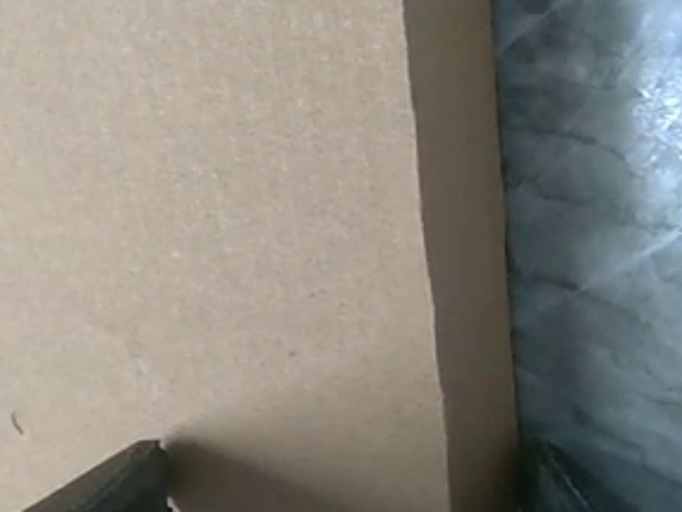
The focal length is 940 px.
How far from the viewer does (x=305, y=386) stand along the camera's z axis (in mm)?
128

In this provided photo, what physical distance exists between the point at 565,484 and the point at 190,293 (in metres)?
0.059

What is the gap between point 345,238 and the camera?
118 millimetres

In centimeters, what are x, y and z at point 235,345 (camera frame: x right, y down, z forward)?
(-1.5, 1.3, 13.3)

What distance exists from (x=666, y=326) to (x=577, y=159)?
26 millimetres

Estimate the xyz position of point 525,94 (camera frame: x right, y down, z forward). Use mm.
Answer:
(26, -22, 133)

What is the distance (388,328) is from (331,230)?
0.047 ft

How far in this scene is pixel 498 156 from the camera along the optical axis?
0.133m

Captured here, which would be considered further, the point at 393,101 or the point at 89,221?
the point at 89,221

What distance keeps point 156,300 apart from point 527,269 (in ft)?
0.180

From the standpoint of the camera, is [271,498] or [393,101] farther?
[271,498]

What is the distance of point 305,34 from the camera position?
11.4 cm

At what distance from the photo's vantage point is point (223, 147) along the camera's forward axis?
4.91 inches

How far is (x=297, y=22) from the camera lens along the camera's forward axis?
11.4 centimetres

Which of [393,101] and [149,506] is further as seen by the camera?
[149,506]

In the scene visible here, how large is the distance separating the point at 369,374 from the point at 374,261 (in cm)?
1.5

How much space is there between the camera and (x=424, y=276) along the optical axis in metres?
0.114

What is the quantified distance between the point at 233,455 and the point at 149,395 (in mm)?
17

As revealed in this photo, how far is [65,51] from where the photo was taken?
13.7 cm

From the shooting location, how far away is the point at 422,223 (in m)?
0.112

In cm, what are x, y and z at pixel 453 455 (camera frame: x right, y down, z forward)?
(1.5, 2.6, 12.0)
